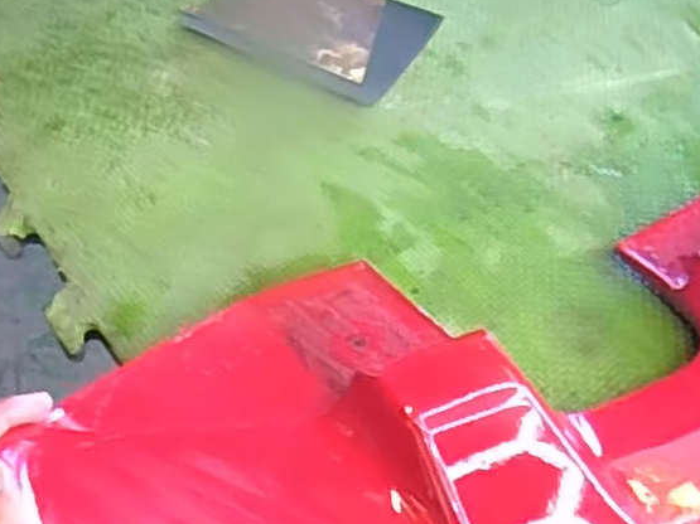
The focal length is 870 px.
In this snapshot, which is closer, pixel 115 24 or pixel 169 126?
pixel 169 126

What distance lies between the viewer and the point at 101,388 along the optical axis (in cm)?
39.5

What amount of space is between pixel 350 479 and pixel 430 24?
376 mm

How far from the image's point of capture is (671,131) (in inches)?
22.87

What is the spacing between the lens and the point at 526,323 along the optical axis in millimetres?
483

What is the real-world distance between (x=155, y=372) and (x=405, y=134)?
23.9cm

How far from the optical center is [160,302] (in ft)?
1.60

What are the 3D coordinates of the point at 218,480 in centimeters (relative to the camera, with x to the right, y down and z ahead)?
(-5.3, 8.8, 35.1)

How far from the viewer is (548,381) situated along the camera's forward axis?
18.24 inches

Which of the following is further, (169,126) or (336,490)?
(169,126)

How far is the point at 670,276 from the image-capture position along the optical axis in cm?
48.1

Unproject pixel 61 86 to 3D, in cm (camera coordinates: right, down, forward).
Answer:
(-19.5, -11.9, 58.1)

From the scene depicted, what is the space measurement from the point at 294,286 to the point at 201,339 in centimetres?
6.4

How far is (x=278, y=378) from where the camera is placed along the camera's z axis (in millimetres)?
430

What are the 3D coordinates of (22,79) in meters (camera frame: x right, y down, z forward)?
(-0.223, -0.124, 0.584)

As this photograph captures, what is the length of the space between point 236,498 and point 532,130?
334 mm

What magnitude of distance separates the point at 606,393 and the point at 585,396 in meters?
0.01

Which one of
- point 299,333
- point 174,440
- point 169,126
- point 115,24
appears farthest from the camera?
point 115,24

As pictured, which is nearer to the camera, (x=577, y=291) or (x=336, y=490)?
(x=336, y=490)

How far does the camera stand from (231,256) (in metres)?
0.51

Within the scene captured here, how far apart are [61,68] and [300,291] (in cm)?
25.8

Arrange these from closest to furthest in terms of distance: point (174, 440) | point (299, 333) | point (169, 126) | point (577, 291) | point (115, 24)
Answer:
point (174, 440) < point (299, 333) < point (577, 291) < point (169, 126) < point (115, 24)

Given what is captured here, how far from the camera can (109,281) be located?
0.49 metres
